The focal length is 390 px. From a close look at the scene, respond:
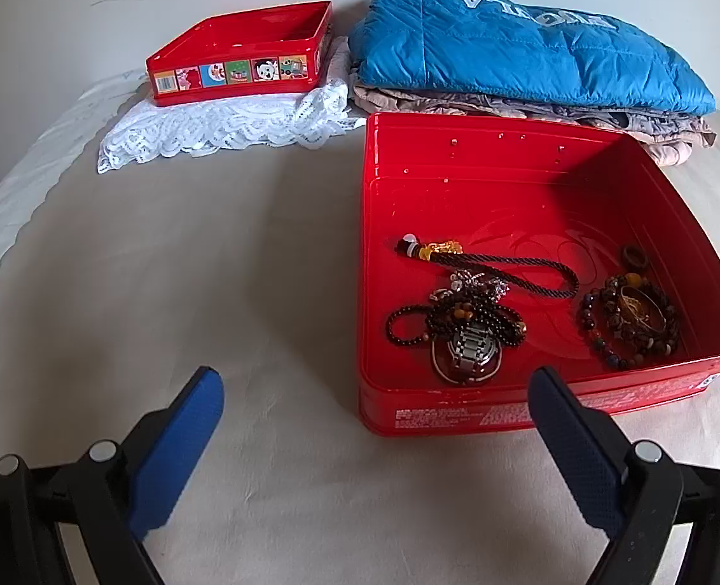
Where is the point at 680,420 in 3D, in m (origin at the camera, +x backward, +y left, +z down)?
(-0.188, -0.215, 0.092)

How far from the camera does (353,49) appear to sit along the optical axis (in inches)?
16.03

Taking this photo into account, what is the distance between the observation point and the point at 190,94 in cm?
41.4

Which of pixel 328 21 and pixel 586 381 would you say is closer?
pixel 586 381

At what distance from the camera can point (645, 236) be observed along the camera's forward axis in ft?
0.89

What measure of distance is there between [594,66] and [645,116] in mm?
104

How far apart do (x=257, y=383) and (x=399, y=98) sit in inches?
13.52

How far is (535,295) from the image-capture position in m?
0.26

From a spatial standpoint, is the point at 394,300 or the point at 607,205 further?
the point at 607,205

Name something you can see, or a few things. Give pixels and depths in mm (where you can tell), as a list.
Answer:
- white lace cloth [221, 128]
- brown ring [633, 256]
- smaller red tin [240, 58]: 383 mm
- folded blue jacket [519, 45]: 332 mm
- large red tin [374, 262]
- metal watch [465, 339]: 223 mm

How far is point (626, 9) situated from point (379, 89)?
0.54m

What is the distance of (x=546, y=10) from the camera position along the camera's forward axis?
1.294 ft

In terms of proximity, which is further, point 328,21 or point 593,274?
point 328,21

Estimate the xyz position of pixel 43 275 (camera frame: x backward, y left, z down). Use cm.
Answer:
(-28.7, 30.8, -1.0)

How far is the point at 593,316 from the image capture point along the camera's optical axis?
0.793ft

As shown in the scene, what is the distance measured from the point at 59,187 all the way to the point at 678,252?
656mm

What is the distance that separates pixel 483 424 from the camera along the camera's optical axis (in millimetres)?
187

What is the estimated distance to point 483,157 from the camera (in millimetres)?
317
